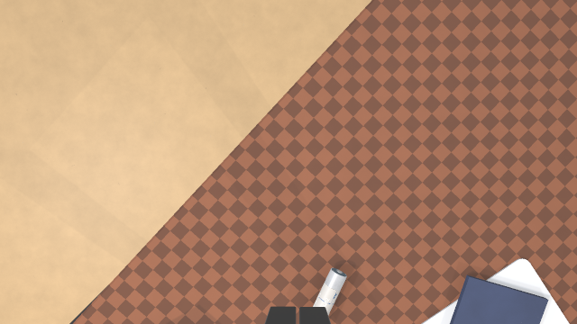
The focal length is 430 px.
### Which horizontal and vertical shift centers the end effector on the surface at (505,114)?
Move 21.5 centimetres to the right and 3.0 centimetres up to align with the surface at (505,114).

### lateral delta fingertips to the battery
Estimate: 3.4 centimetres to the right.

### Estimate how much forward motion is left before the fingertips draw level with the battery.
Still 28.5 centimetres.

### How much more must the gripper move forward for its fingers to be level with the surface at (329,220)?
31.0 centimetres along the approach axis.

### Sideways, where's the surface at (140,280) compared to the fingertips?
Maybe 16.5 centimetres to the left.

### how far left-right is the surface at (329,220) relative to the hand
3.3 centimetres to the right, more or less.

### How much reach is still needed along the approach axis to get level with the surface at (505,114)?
33.3 centimetres in the pointing direction.

